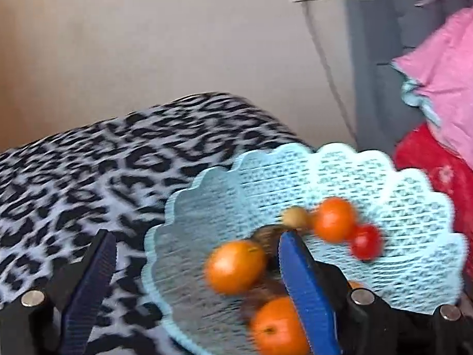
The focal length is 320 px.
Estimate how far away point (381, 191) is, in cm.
23.7
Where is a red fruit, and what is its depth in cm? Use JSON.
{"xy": [366, 242], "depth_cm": 20.6}
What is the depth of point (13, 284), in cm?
26.2
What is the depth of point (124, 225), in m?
0.321
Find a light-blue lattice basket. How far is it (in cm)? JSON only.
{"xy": [418, 274], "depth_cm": 16.6}
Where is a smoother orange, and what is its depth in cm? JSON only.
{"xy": [234, 267], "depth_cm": 20.1}
